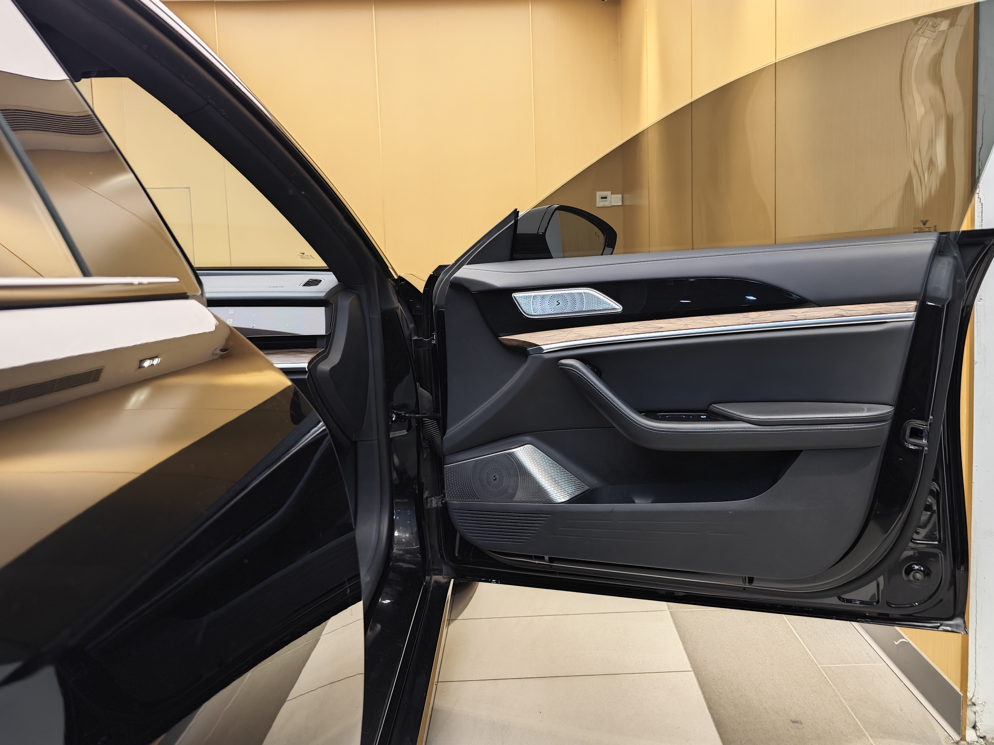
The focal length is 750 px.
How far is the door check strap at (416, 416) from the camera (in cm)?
166.5
